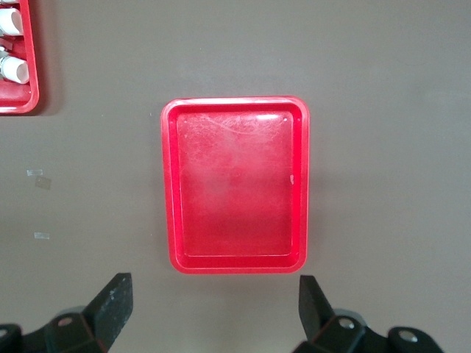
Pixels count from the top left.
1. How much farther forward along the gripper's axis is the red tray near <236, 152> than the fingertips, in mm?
approx. 390 millimetres
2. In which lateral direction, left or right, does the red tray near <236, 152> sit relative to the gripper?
right
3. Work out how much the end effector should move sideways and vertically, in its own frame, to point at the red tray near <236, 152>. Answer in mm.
right 13 millimetres / up 63 millimetres
